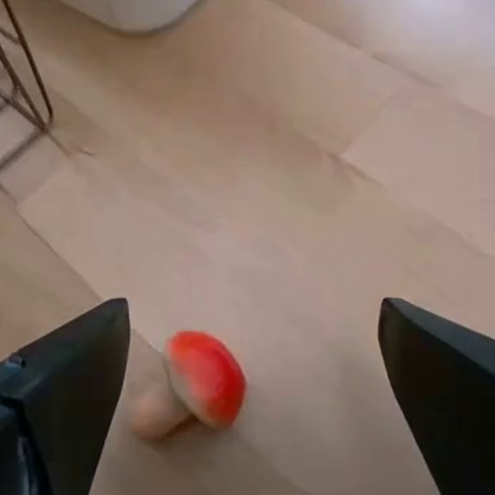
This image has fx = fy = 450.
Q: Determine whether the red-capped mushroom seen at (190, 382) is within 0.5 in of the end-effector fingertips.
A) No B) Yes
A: A)
